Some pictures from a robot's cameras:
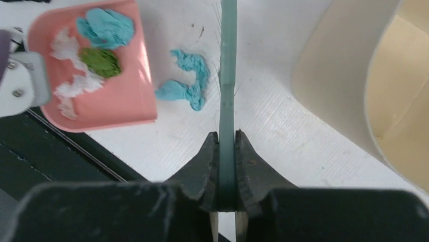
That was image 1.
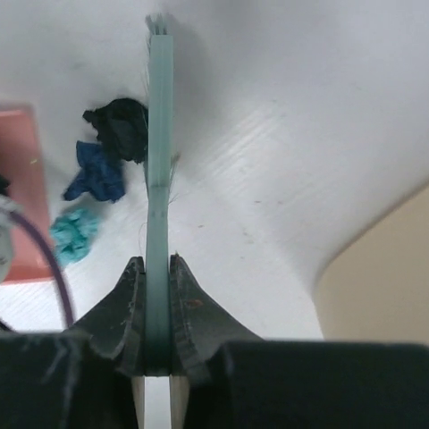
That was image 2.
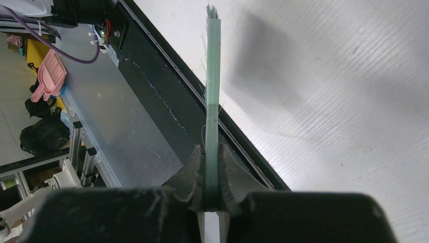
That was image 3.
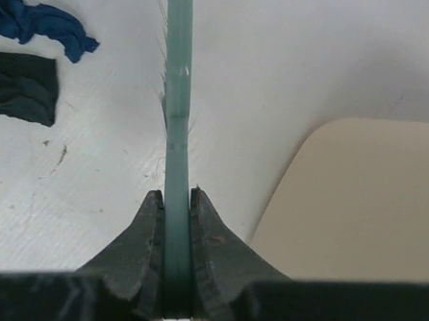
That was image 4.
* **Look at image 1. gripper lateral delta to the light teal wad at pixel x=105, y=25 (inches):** left 5.5
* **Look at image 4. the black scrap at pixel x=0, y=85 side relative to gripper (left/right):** left
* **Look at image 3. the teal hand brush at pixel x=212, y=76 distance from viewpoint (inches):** 5.0
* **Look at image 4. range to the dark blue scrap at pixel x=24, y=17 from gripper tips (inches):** 9.0
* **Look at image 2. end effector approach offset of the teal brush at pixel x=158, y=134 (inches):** 0.7
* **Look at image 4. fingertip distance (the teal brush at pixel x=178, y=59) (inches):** 2.0
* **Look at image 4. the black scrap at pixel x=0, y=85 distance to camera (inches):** 12.5
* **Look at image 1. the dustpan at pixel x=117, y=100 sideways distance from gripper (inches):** left 5.6
